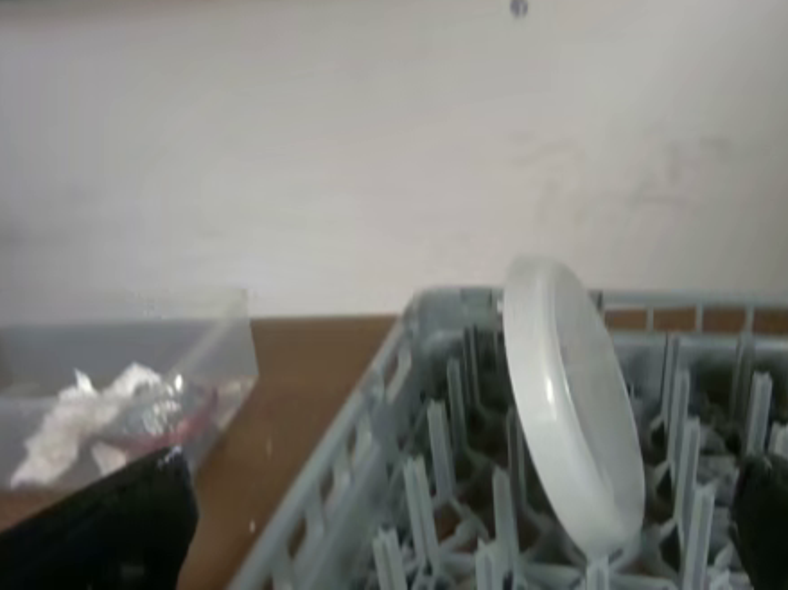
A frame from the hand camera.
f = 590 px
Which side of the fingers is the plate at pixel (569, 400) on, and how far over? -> Right by 5.0cm
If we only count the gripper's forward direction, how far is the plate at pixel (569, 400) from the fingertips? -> 16.0cm
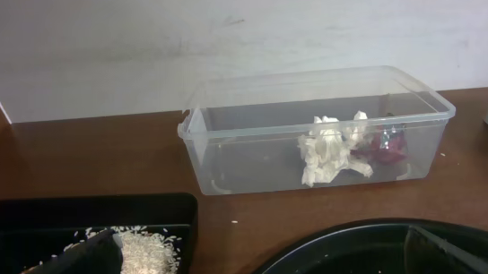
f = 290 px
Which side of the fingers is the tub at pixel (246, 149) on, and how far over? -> Left by 2.0cm
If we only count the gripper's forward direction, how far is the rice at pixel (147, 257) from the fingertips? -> 13.3cm
